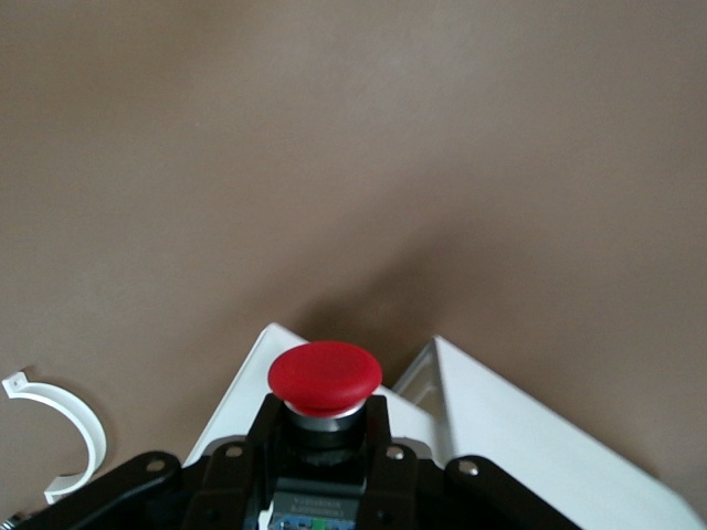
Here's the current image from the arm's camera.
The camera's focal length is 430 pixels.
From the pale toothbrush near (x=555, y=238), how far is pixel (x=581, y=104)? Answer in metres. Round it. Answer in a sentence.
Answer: I can't spot any pale toothbrush.
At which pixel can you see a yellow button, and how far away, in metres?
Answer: I can't answer that: there isn't a yellow button in the photo.
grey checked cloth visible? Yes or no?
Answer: no
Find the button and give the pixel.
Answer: (x=325, y=380)
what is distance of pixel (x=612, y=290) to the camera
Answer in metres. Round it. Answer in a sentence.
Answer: That's 0.45 meters.
